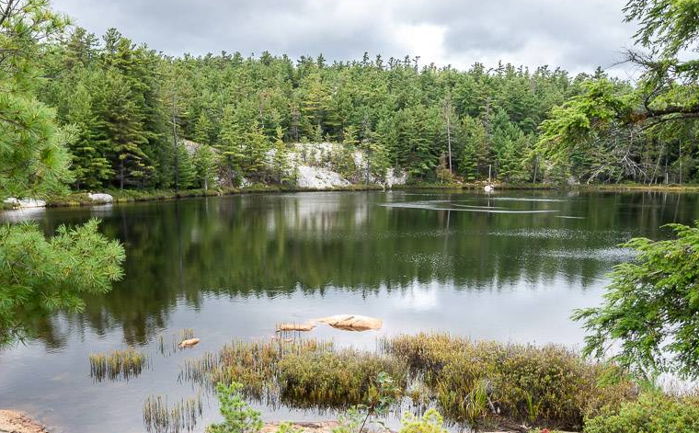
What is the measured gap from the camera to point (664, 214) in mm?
43582

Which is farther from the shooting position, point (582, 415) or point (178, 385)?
point (178, 385)

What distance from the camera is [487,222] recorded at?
42.3 m

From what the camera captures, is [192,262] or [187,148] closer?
[192,262]

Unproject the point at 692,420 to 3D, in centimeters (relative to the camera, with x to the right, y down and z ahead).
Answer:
(571, 340, 791)

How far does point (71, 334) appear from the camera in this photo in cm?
1706

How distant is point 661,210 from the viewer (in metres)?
47.7

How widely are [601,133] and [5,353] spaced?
17.6 meters

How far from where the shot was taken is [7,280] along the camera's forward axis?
4.47 m

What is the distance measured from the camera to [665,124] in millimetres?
4845

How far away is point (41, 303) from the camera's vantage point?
471 cm

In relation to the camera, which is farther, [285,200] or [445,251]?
[285,200]

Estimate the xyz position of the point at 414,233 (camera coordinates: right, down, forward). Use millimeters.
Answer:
(4875, 1270, 37150)

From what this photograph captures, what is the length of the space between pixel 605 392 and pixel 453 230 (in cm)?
2768

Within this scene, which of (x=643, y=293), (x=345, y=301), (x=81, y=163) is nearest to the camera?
(x=643, y=293)

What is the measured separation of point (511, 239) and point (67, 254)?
1269 inches

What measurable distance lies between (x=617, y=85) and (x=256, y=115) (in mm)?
77461

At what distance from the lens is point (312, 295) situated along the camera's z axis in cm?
2184

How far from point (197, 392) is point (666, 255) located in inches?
459

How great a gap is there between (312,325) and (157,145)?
159 ft

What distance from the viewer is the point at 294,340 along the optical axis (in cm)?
1531

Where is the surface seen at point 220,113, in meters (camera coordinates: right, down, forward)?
(-18.88, -15.11, 77.98)

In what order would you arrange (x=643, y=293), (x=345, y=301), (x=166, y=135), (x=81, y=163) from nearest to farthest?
(x=643, y=293) → (x=345, y=301) → (x=81, y=163) → (x=166, y=135)
